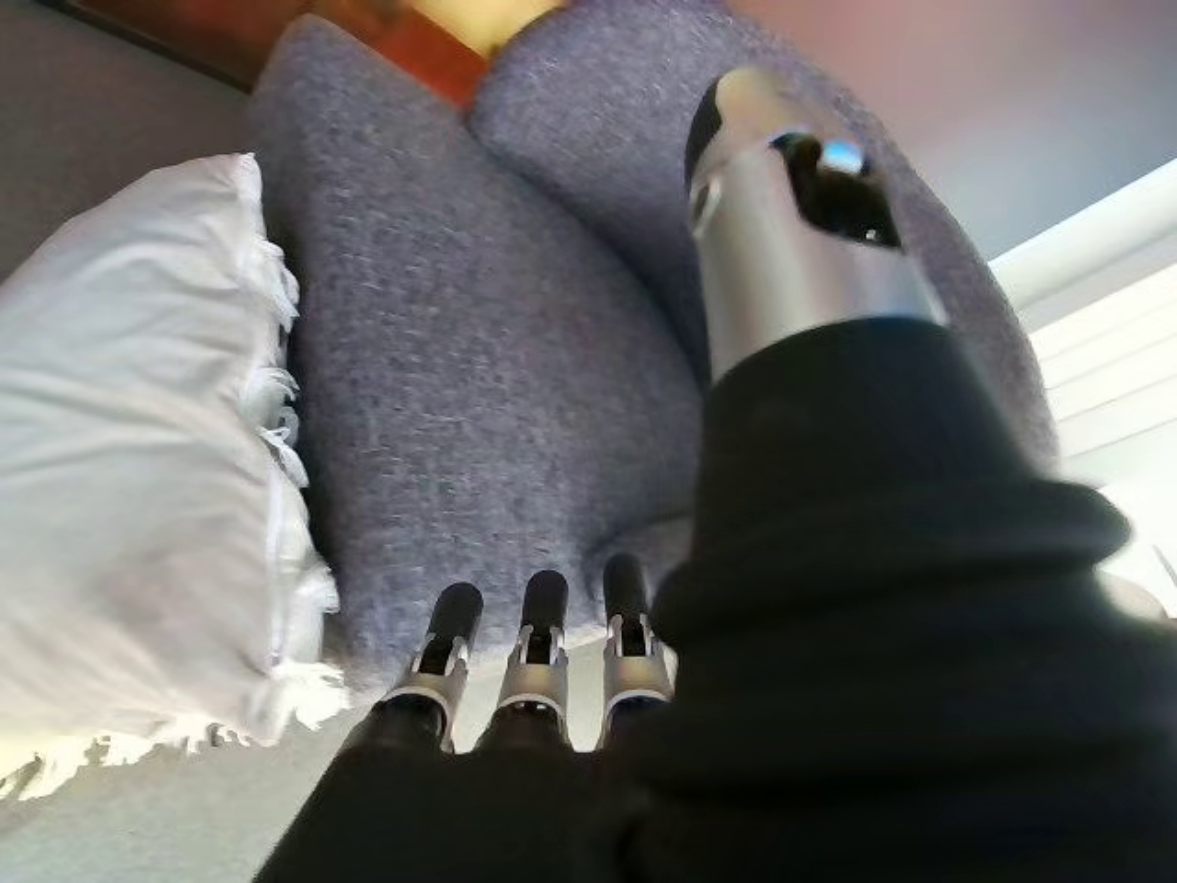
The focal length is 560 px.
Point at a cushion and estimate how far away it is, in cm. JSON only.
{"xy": [138, 479], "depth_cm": 29.6}
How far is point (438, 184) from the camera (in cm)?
50.7
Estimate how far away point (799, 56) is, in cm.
64.9
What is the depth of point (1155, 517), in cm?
147.0
